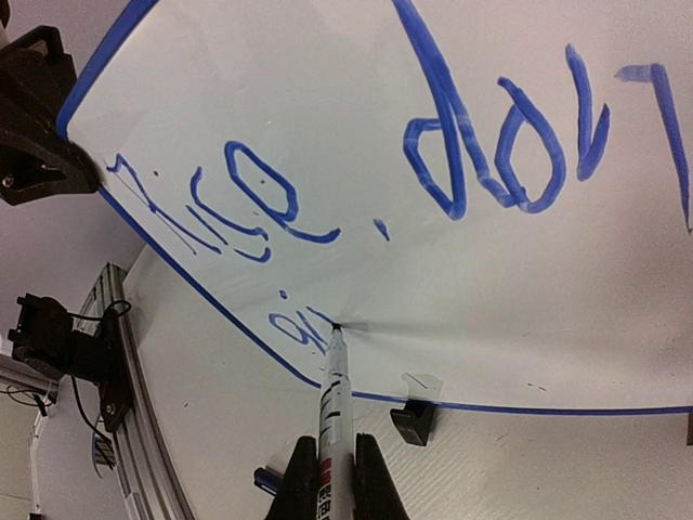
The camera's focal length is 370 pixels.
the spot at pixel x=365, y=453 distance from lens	8.1 cm
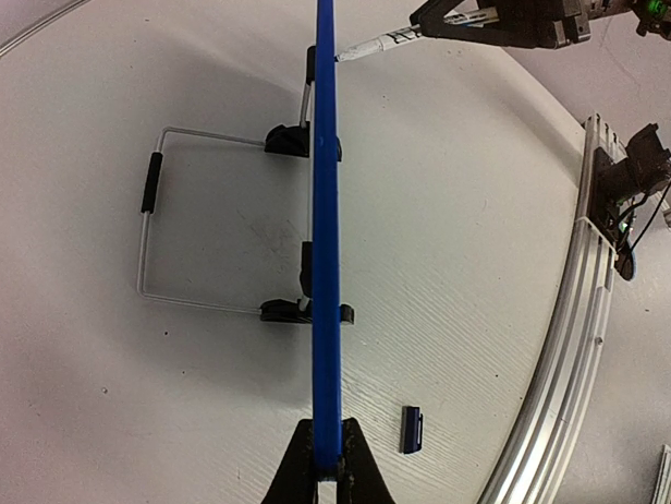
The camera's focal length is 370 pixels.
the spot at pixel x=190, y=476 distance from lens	22.8 cm
